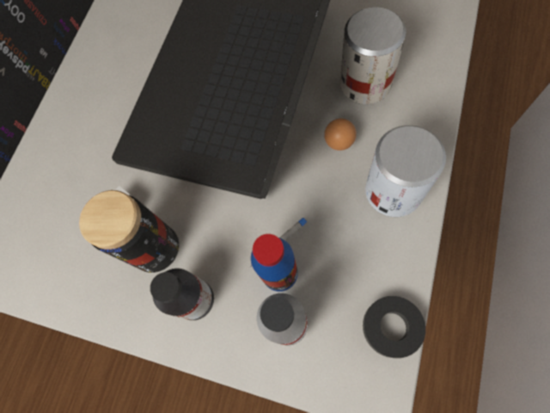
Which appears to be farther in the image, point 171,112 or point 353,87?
point 171,112

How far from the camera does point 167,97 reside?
61.6cm

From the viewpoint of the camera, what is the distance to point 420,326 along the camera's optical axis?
46.9 centimetres

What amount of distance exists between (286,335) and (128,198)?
21.1 centimetres

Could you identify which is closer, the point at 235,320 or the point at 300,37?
the point at 235,320

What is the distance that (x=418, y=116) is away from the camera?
57.8 cm

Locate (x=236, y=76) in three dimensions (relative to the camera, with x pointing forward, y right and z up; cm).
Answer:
(61.6, -5.7, 19.4)

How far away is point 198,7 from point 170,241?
1.306 feet

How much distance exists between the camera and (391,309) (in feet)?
1.568

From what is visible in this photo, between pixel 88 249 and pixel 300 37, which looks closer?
pixel 88 249

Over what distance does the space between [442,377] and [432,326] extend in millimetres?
126

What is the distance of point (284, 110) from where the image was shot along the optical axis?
589 millimetres

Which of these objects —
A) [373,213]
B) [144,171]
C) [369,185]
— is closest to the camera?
[369,185]

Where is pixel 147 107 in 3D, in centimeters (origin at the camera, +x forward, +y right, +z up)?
(61.4, -18.9, 14.6)

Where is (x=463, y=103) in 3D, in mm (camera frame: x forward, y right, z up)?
(1318, 601, 327)

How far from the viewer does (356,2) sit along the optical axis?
0.656m

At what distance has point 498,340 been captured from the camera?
1002 millimetres

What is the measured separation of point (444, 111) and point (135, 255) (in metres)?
0.449

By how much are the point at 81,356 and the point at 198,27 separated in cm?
97.5

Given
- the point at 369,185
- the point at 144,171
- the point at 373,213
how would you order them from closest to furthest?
the point at 369,185, the point at 373,213, the point at 144,171

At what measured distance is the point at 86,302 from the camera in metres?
0.536

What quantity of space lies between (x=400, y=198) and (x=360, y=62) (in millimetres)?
178

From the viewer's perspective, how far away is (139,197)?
57.9 cm
